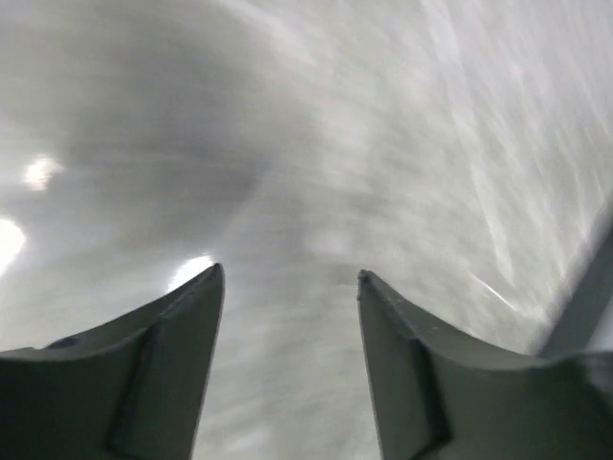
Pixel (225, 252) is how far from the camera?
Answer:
21.4 cm
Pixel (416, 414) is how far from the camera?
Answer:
7.2 cm
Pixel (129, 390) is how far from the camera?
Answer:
7.0 cm
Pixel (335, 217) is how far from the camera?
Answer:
24.5 cm
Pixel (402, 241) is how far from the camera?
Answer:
27.5 cm
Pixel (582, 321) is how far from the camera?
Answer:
42.8 cm
